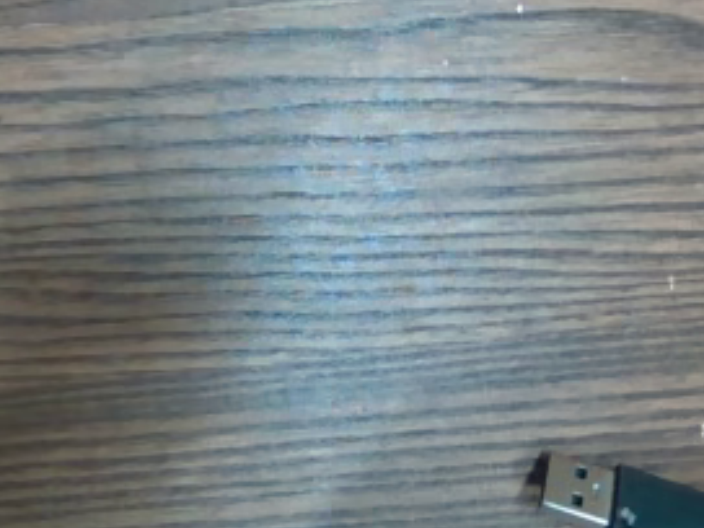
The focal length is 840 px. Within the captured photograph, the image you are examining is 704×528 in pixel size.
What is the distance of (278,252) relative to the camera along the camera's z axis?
172 millimetres

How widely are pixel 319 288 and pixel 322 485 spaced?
0.131ft

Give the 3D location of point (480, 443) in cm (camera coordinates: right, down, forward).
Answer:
(2.5, 3.7, 17.8)

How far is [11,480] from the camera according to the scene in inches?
6.27

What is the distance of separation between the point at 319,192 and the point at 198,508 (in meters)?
0.069

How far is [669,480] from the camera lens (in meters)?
0.175

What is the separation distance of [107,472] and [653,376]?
0.114 meters

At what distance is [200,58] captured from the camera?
0.170m

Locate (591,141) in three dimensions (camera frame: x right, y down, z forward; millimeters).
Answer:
(48, -25, 185)

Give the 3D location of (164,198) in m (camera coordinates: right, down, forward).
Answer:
(-0.038, -0.013, 0.167)

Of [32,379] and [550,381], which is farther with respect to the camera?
[550,381]

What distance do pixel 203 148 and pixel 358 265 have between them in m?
0.040

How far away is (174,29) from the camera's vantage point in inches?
6.66

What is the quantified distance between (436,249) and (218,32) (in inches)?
2.48

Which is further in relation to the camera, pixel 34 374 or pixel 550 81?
pixel 550 81

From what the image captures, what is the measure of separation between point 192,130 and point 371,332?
0.055m

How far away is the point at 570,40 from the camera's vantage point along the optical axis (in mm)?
185

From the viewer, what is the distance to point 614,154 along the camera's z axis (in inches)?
7.33

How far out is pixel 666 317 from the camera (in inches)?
7.35

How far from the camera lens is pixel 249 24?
172 mm
